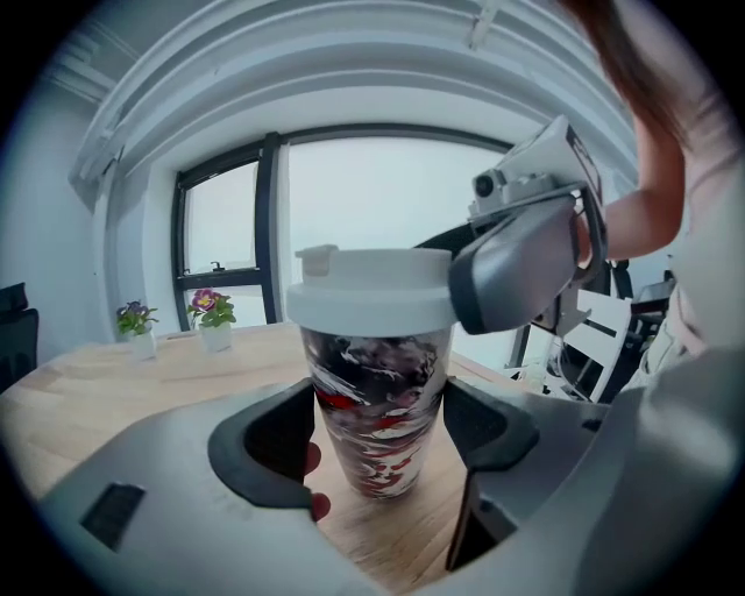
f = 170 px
Measured across, the white lid comes to 2.0 cm.
Looking through the camera, the white lid is about 4.1 cm away.
